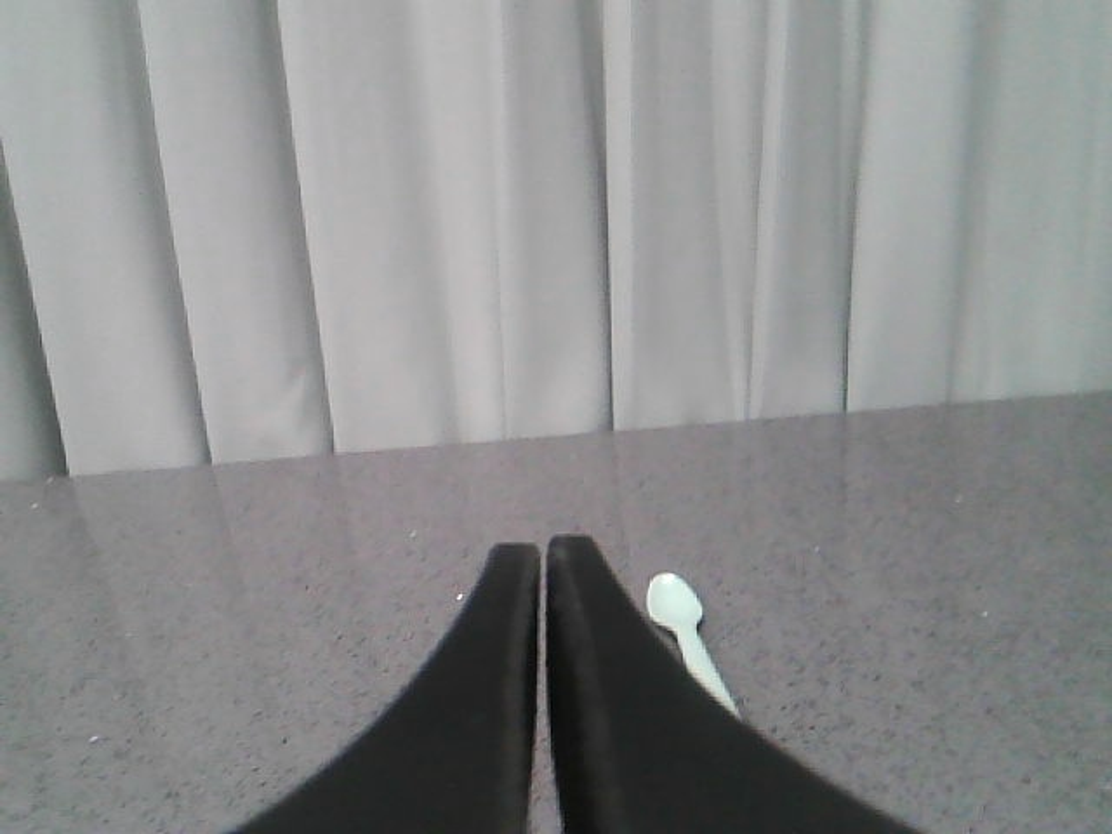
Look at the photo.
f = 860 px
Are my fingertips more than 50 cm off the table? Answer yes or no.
No.
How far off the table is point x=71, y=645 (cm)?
Its height is 0.0 cm.
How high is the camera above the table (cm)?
The camera is at 31.4 cm.
